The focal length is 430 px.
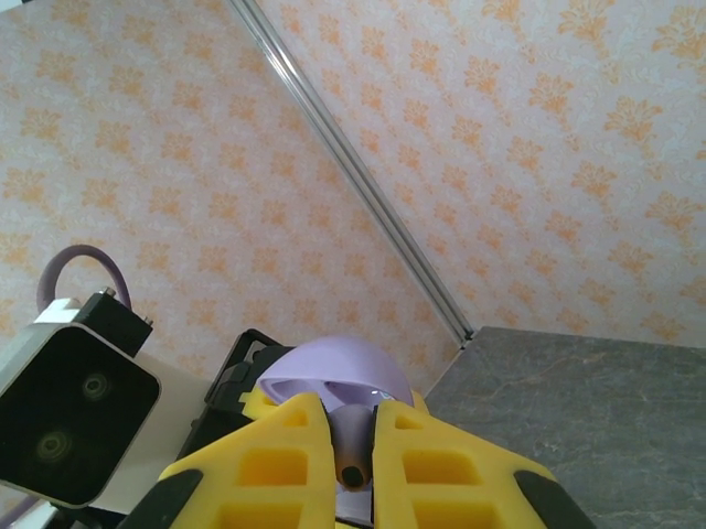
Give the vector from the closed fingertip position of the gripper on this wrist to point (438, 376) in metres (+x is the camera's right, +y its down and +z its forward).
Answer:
(0.183, 0.227, 0.882)

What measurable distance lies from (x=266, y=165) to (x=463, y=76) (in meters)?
0.39

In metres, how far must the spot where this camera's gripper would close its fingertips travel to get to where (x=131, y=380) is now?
0.09

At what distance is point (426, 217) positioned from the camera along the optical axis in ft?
2.78

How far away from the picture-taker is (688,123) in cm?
43.7

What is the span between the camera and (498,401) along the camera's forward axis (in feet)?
2.41

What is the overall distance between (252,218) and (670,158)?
0.63m

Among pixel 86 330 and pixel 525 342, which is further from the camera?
pixel 525 342

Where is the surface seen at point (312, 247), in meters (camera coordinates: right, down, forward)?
(-0.087, -0.026, 0.844)

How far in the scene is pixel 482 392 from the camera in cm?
77.5

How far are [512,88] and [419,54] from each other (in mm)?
148

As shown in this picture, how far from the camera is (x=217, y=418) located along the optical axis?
0.513ft

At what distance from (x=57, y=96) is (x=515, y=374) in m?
0.87

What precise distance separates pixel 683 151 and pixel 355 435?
0.53 m

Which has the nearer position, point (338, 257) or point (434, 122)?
point (434, 122)

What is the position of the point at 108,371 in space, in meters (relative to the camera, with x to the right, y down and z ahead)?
(-0.077, 0.034, 0.132)

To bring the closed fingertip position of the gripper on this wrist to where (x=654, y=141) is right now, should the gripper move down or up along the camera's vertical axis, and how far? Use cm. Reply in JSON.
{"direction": "up", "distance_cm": 16.6}

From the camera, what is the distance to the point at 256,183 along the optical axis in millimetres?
796

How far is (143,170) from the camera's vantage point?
70.5cm

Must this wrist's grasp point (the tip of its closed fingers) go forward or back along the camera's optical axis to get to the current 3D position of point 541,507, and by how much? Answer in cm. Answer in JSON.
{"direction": "back", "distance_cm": 3.8}

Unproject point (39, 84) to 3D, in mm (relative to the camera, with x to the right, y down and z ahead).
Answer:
(-479, -266, 642)

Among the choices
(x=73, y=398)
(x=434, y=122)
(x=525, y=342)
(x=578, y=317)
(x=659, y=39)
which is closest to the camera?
(x=73, y=398)

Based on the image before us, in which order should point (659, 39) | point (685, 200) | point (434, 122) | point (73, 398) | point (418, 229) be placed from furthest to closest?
point (418, 229) → point (434, 122) → point (685, 200) → point (659, 39) → point (73, 398)

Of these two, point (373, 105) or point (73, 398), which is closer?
point (73, 398)

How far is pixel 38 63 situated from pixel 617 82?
78.8 cm

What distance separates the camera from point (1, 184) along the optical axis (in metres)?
0.61

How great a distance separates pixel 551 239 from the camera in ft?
2.17
